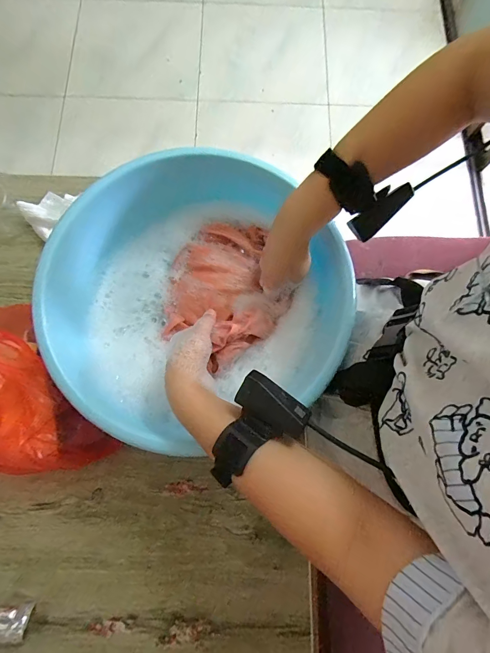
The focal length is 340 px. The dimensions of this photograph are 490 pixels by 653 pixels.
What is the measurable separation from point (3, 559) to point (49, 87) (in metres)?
2.323

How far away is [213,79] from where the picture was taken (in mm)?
1653

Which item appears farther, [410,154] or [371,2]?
[371,2]

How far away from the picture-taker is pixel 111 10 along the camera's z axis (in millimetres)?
1490

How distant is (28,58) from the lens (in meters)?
1.792

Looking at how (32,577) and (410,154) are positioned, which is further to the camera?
(32,577)

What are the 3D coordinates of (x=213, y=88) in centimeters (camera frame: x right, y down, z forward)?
(-15.4, -116.2, 165.6)

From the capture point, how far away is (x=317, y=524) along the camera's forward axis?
268mm

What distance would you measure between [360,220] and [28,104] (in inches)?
72.48

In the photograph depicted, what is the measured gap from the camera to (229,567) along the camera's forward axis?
466mm

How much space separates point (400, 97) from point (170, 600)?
63.5cm

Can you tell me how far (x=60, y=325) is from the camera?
42.2cm

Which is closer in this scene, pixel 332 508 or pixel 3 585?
pixel 332 508

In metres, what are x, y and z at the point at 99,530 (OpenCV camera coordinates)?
(-0.204, 0.286, 0.476)

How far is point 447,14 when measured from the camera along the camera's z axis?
1904 millimetres

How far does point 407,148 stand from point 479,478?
0.281m

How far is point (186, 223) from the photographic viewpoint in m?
0.520

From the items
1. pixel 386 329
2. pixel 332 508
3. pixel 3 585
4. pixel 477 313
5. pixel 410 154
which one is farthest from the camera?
pixel 3 585

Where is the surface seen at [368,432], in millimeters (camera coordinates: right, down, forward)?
(132, 113, 364)

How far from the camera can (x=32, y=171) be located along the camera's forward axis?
1639 mm

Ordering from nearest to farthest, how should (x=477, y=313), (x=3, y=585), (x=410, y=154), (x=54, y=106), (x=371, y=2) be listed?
(x=477, y=313), (x=410, y=154), (x=3, y=585), (x=54, y=106), (x=371, y=2)

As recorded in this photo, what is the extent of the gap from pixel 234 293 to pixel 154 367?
15.1cm

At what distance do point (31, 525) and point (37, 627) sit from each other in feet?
0.396
